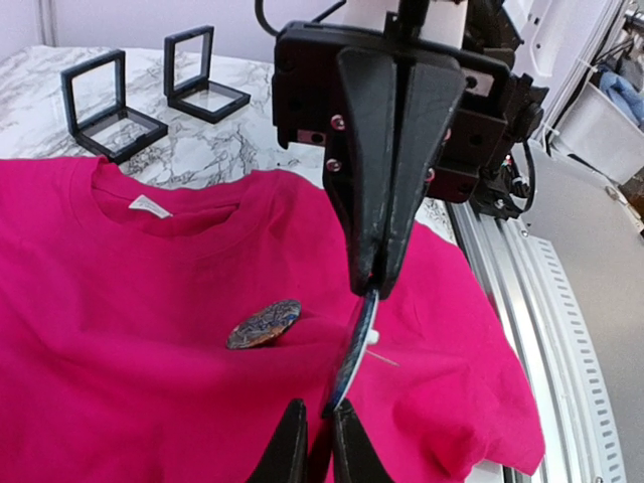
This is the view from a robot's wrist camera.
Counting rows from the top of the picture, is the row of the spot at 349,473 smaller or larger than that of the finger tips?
The row number is larger for the spot at 349,473.
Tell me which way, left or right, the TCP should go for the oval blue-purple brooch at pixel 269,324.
Pretty sure it's left.
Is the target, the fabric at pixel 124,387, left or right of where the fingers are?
Left for the fabric at pixel 124,387.
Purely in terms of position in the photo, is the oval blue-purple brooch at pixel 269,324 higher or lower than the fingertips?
In the photo, the oval blue-purple brooch at pixel 269,324 appears higher than the fingertips.
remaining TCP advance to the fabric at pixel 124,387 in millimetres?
31 mm more.
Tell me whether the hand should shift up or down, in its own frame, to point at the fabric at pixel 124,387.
The gripper should go down.
